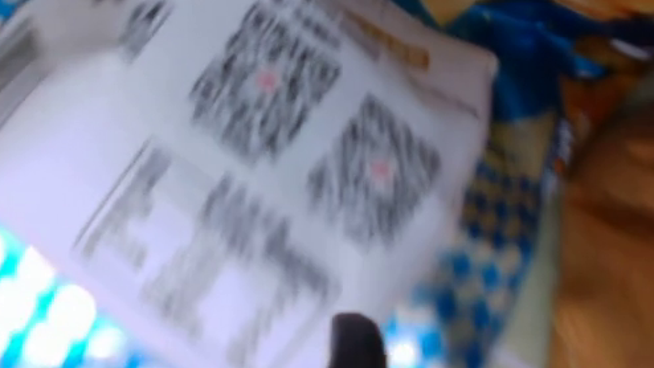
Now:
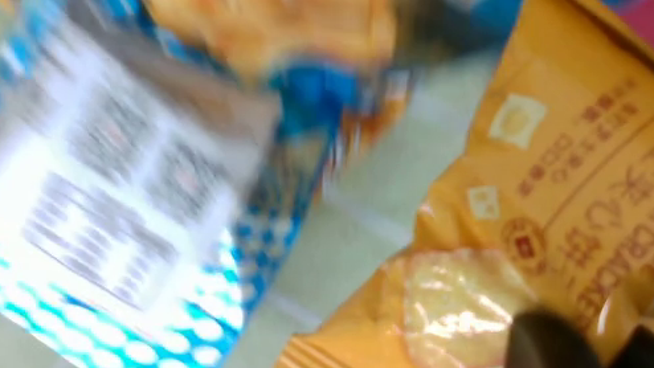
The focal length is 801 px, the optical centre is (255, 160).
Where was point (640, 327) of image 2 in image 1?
on the gripper
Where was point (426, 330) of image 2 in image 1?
out of view
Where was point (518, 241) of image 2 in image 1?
out of view
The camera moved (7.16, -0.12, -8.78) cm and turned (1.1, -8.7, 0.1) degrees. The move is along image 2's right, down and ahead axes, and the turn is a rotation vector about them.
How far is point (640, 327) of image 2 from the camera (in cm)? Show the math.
Match in image 1: it moves with the camera, so can't triangulate
Estimated depth ~ 10.7 cm
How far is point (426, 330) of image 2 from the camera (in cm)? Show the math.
Match in image 1: out of view, so can't triangulate
Estimated depth ~ 11.5 cm
